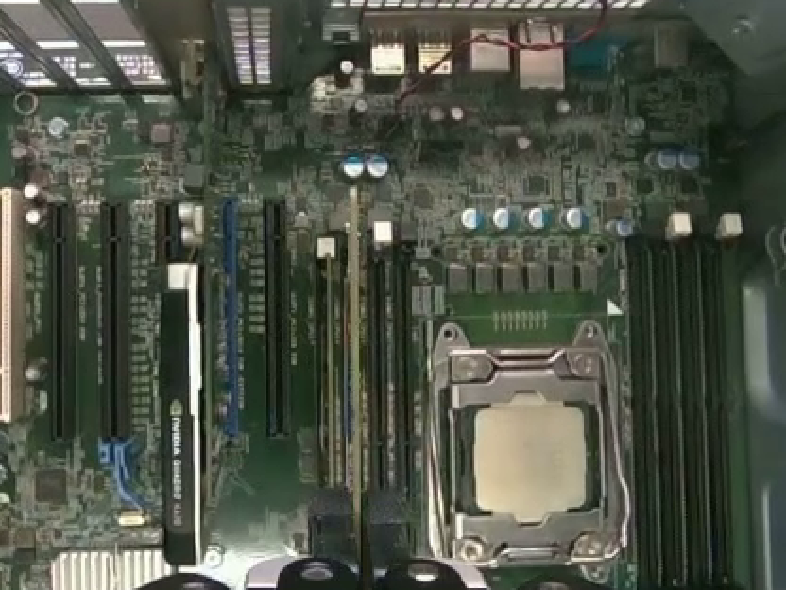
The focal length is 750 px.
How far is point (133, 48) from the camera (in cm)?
23.9
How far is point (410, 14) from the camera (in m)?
0.262
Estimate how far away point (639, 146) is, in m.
0.301
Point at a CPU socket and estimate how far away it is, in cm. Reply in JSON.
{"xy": [522, 458], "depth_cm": 28.5}
